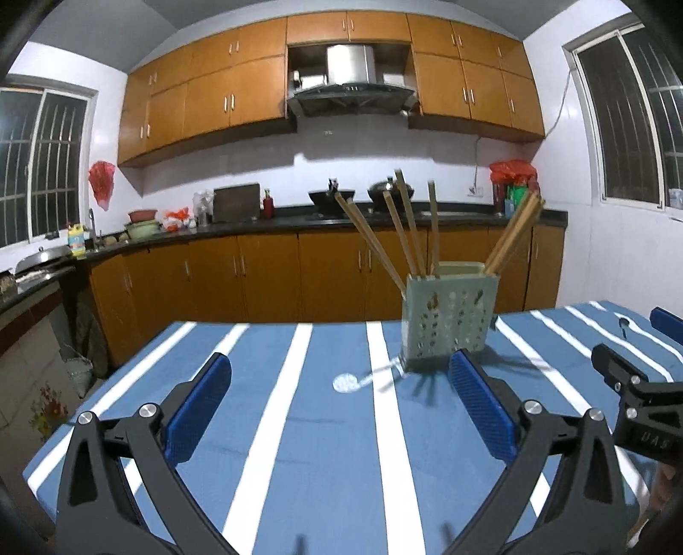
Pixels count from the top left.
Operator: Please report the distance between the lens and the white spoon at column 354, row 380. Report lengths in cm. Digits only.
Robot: 33.0
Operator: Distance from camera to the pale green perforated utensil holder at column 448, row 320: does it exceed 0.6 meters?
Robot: no
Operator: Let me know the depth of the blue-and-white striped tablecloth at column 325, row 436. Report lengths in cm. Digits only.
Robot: 23.7
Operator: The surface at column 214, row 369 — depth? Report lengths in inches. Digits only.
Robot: 3.8
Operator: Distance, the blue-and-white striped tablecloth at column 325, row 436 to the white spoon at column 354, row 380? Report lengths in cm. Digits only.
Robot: 10.3
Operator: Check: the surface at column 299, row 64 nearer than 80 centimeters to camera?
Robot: no
